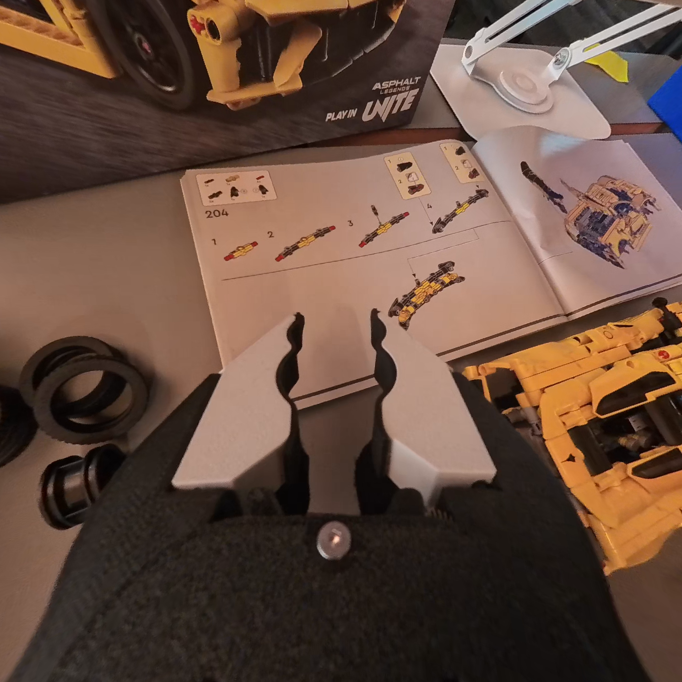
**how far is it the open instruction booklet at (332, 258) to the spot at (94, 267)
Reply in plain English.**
Around 15.5 cm, point to point.

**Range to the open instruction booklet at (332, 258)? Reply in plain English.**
About 21.5 cm.

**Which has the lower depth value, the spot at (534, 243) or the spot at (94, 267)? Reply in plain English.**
It's the spot at (94, 267).

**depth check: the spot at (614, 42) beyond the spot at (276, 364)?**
yes

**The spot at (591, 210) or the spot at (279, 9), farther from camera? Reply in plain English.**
Probably the spot at (591, 210).

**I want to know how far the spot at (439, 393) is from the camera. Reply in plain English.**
That's 8.6 cm.

